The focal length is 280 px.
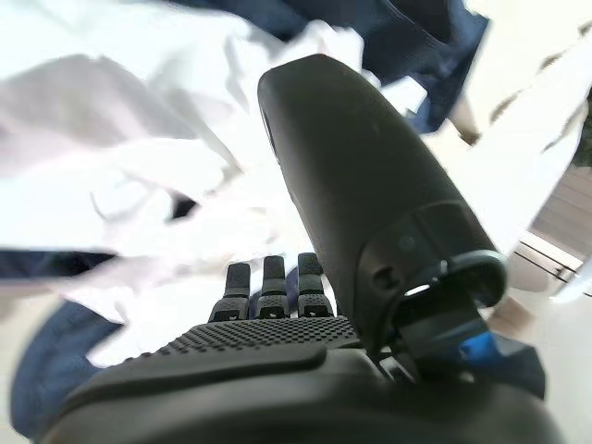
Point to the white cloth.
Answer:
[139,158]

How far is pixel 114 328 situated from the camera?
0.829ft
